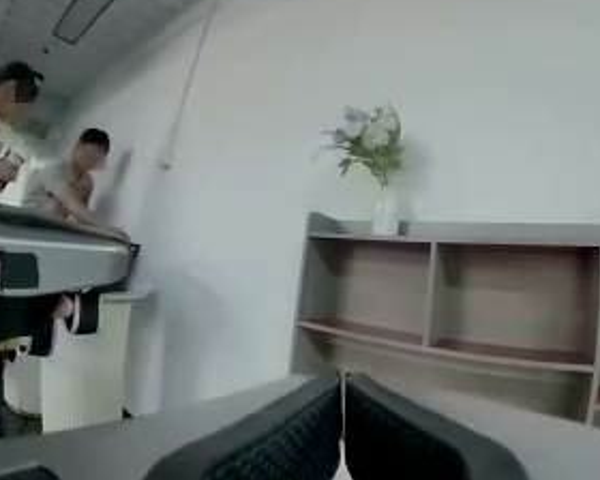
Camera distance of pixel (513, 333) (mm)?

604 mm

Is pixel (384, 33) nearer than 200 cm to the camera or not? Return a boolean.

True

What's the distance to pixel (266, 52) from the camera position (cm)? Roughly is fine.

128 cm

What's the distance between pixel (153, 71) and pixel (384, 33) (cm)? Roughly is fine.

176 cm

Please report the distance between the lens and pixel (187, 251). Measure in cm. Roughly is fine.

134 cm

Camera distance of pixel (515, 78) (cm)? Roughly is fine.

66 cm

